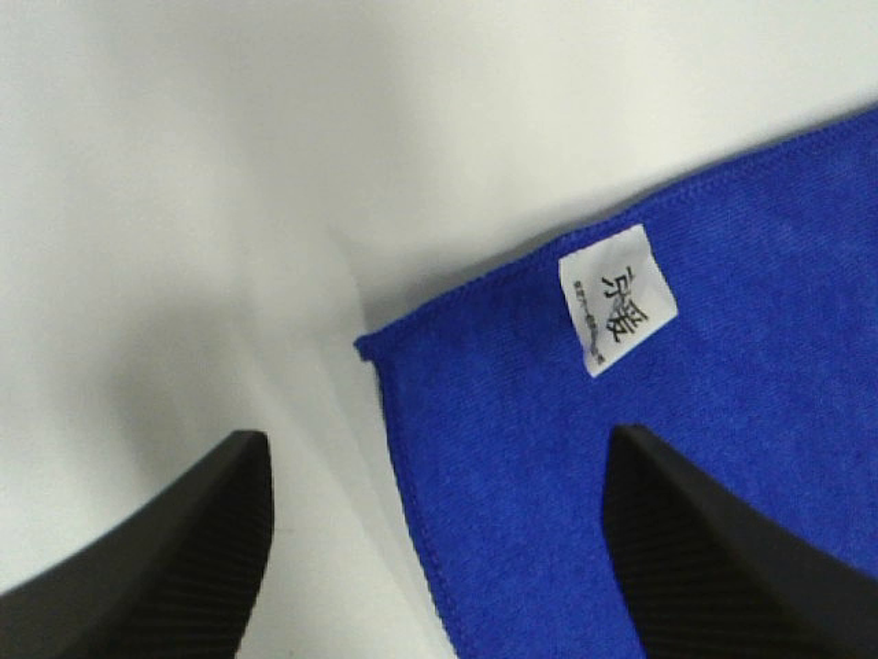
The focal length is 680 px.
Judging by the photo, is the tag more to the left or more to the right than the royal-blue towel at (757, 380)?
Answer:
Left.
If the gripper travels 31 mm the way it's pointing, do its fingertips pass the point level with the tag? (yes/no)
Answer:
No.
